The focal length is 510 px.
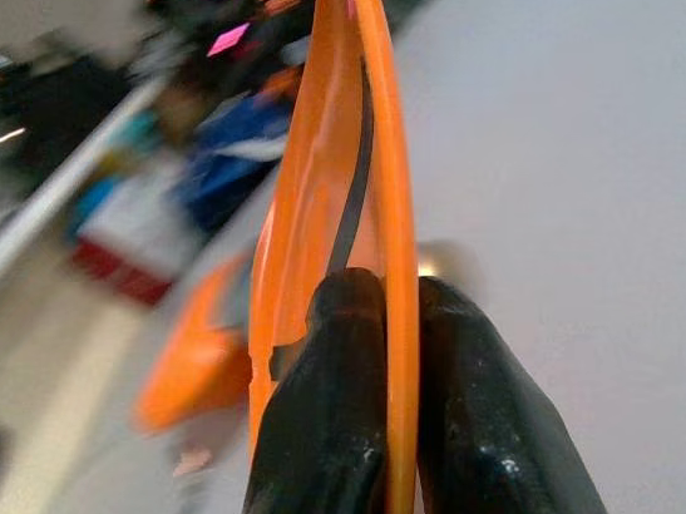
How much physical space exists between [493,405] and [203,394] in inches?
13.86

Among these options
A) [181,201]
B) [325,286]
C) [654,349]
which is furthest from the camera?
[181,201]

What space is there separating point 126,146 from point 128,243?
0.195 metres

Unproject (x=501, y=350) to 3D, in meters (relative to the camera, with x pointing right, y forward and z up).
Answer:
(0.021, 0.068, -0.013)

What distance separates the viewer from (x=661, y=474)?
13.1 centimetres

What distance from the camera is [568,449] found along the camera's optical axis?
2.35 inches

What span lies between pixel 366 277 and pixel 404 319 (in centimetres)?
2.0

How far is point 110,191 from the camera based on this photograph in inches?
38.70

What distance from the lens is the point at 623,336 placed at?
162 mm

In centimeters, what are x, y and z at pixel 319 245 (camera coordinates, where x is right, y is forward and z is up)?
(-0.8, 16.4, 0.4)

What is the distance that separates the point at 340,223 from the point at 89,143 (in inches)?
38.33

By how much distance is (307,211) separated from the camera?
0.577 feet

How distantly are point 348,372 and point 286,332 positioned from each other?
138 mm

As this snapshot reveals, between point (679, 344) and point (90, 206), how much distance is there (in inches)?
39.21

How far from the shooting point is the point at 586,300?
182 millimetres

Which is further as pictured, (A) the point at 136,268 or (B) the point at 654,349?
(A) the point at 136,268

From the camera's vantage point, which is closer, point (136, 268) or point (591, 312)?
point (591, 312)

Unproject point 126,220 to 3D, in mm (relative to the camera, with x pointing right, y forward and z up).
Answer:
(-413, 978, 71)

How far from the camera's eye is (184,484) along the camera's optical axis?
414 mm

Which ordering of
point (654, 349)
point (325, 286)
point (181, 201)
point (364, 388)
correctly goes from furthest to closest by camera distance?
point (181, 201)
point (654, 349)
point (325, 286)
point (364, 388)

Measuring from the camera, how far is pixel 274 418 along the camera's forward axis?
62 millimetres

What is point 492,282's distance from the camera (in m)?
0.233

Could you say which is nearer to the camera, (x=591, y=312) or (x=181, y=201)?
(x=591, y=312)
